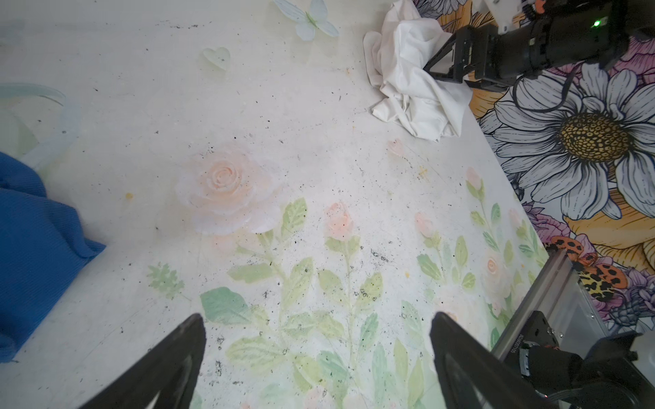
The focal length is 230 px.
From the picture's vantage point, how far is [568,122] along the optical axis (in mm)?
474

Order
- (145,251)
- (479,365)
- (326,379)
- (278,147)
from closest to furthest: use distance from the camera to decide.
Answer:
(479,365), (145,251), (326,379), (278,147)

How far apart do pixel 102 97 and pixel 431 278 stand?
1.513 feet

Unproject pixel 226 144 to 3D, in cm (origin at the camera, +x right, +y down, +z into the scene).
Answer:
(-11.2, -5.9, 27.4)

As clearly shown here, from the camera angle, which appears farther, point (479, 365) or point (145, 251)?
point (145, 251)

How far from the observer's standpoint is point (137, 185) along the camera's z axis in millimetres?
227

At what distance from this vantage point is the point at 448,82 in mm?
389

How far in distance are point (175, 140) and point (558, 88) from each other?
70.0 centimetres

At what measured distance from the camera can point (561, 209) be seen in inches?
20.79

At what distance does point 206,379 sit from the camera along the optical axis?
0.208 metres

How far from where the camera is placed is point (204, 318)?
0.220 m

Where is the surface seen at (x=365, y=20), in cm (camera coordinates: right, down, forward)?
(9.2, -33.1, 46.0)

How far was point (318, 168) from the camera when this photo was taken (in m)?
0.320

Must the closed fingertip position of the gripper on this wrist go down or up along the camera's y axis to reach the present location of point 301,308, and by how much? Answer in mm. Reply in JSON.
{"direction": "down", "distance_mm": 66}

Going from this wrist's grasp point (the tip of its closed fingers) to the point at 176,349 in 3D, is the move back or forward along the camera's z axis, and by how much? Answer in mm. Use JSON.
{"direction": "back", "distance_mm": 18}

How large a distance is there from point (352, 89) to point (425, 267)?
294mm

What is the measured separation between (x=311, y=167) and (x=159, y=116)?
0.182 meters

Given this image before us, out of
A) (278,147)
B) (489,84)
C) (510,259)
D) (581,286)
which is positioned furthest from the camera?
(581,286)

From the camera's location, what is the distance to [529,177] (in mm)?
554

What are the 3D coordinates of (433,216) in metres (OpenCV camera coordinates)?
(0.192, 0.031, 0.389)

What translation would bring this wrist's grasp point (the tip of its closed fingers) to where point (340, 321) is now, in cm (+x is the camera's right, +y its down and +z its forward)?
(2.6, 8.8, 18.0)

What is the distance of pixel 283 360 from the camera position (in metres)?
0.238

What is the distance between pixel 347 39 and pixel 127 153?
38.5 centimetres

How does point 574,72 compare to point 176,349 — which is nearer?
point 176,349

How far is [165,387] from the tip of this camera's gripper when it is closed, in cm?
5.4

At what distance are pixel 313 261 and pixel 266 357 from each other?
10.3 centimetres

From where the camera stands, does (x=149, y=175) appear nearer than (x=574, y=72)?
Yes
